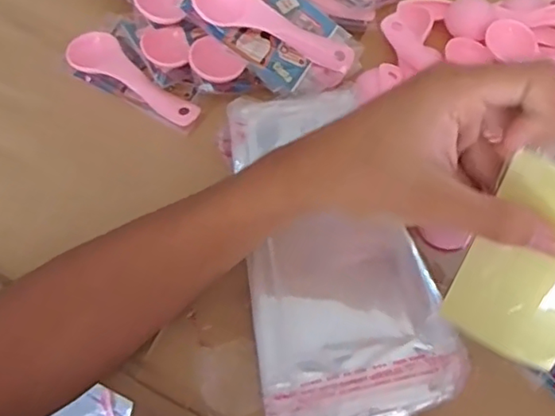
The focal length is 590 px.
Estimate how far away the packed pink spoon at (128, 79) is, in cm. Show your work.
Opposite edges: (71, 40), (198, 117)
Real span across the view ≈ 10.6 cm
Span in pixels = √((198 − 71)² + (117 − 40)²) = 149 px
Depth = focal length × real span ÷ span in pixels = 590 × 10.6 ÷ 149 = 42.0 cm
